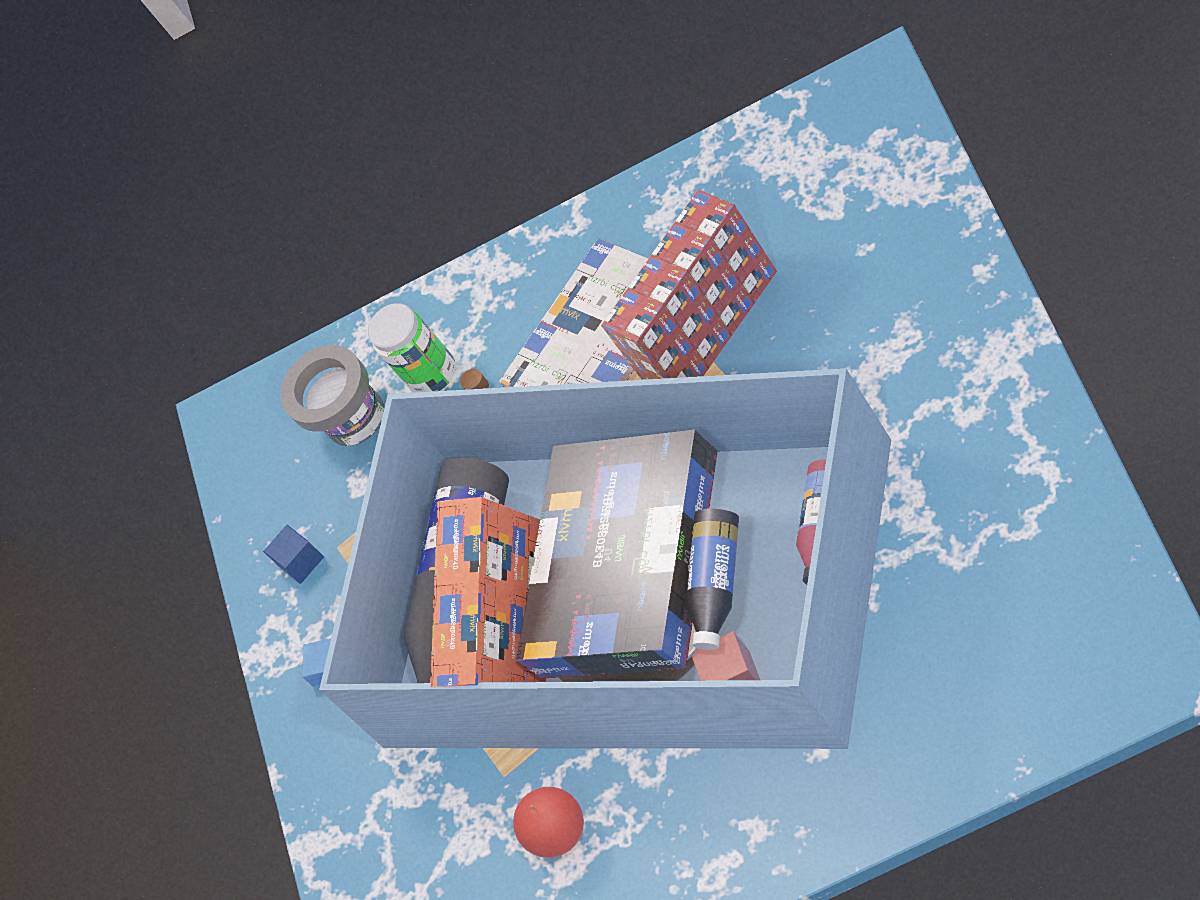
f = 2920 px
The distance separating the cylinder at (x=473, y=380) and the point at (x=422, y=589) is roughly 0.3 metres.
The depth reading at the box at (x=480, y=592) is 3.4 metres.
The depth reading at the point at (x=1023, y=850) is 4.2 metres.
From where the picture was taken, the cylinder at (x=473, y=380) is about 3.8 metres away.
